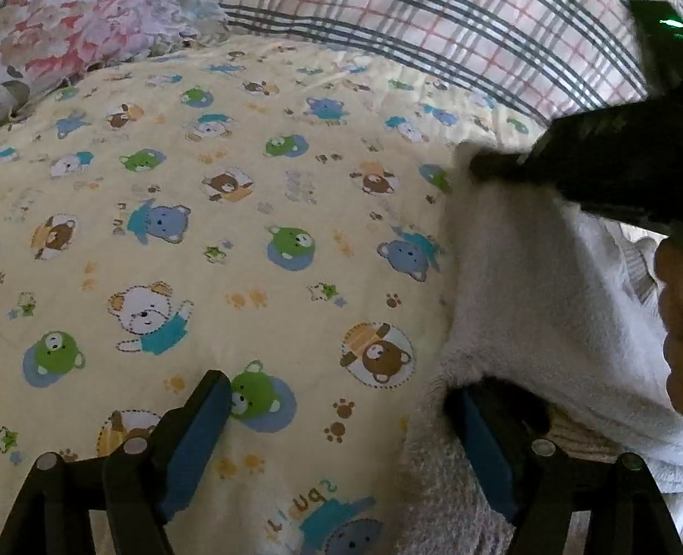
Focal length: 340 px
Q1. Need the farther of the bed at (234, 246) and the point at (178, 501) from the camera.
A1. bed at (234, 246)

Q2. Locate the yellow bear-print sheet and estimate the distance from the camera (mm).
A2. (212, 268), 142 millimetres

